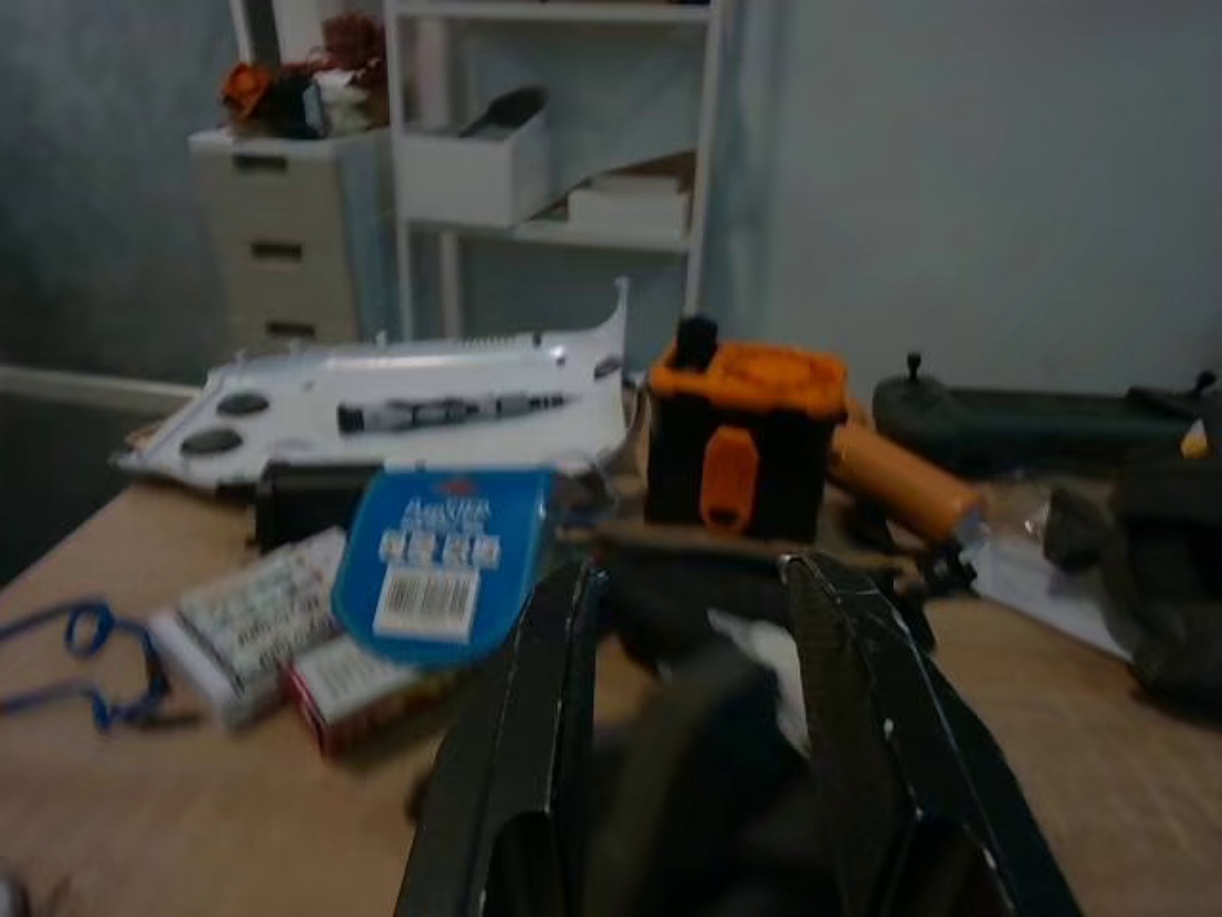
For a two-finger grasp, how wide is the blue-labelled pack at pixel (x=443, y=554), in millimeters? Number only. 71
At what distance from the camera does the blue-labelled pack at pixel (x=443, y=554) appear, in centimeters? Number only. 27.5
